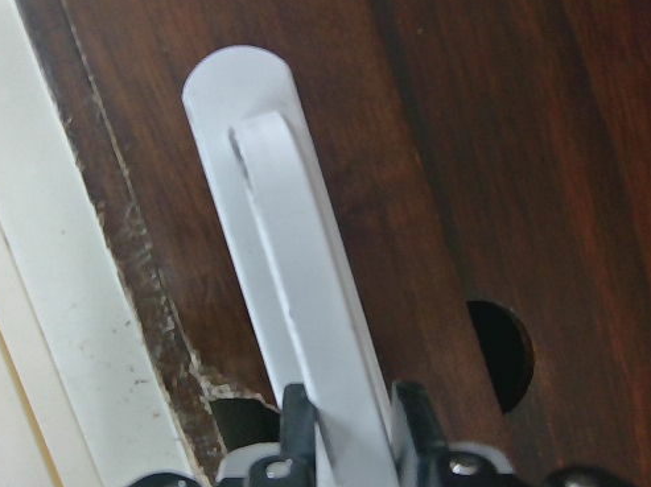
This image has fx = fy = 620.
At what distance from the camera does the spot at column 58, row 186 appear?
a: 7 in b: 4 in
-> a
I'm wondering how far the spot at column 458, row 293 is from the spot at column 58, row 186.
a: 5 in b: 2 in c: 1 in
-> a
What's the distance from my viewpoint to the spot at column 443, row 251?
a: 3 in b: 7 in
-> b
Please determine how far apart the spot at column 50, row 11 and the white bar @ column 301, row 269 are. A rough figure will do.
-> 4 in
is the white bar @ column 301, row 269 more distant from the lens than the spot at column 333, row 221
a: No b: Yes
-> a
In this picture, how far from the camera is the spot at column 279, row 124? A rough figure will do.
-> 6 in
